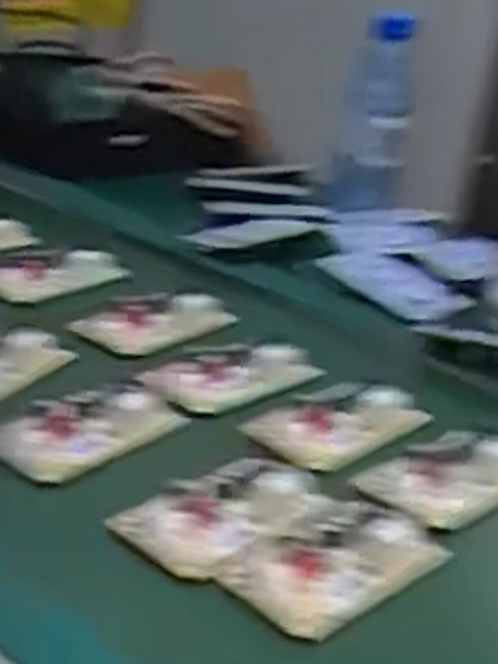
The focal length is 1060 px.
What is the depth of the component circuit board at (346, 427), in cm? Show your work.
Endpoints: (239, 428), (431, 416)
True size: about 12.3 cm
Size in the image = sqrt((431 - 239)^2 + (428 - 416)^2) = 192 px
Depth = focal length * true size / size in the image = 1060 * 12.3 / 192 = 67.9 cm
